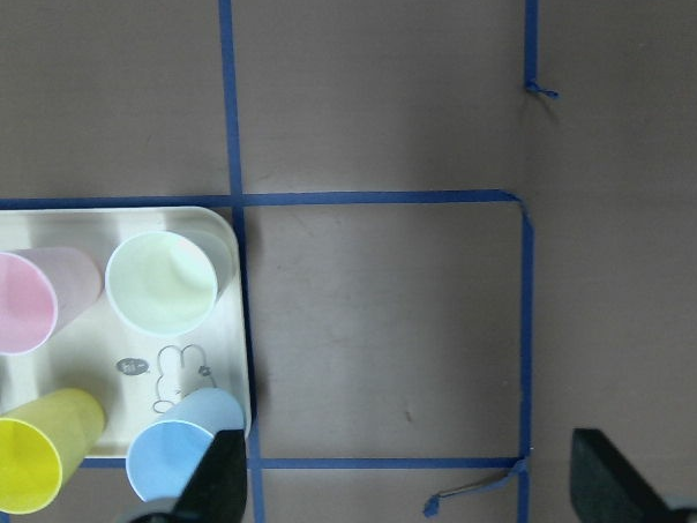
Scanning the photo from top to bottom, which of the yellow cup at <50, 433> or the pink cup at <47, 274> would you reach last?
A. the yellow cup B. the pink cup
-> A
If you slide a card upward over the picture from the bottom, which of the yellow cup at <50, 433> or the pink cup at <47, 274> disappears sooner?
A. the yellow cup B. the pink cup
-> A
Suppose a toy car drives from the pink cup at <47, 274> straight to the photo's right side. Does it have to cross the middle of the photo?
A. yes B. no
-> A
